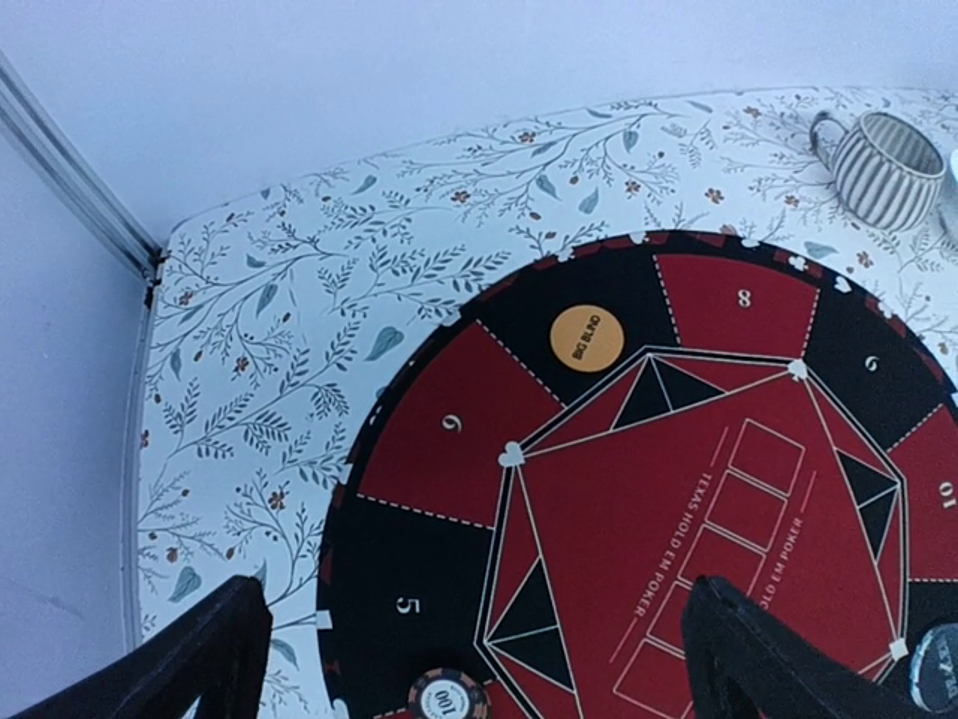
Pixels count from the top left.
Prompt: How much more forward travel do the fingers need to be level with the cup at (886, 168)? In cm, please.
Response: 25.9 centimetres ahead.

Prompt: My camera shows the cup at (886, 168); should I move up or down in this frame to point straight at it?
Response: Head up to aim at the cup at (886, 168).

Prompt: The gripper needs to line up with the cup at (886, 168); what side-to-side move does that take? In cm, please.
Response: 31.7 centimetres to the right, more or less.

